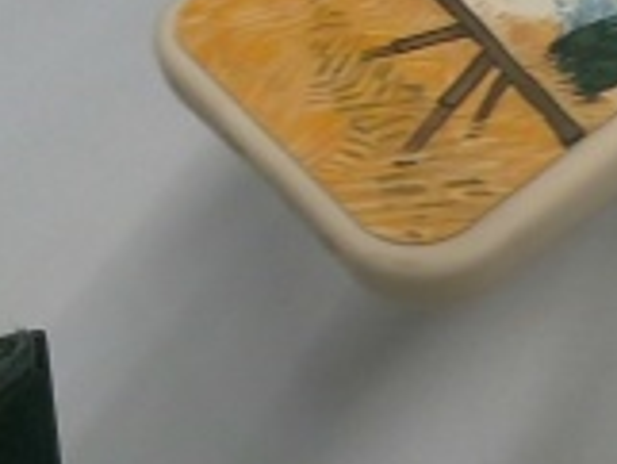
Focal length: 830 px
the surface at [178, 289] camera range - 9 in
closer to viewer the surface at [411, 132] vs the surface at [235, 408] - the surface at [411, 132]
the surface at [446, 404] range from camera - 7 in
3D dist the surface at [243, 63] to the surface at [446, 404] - 4 in
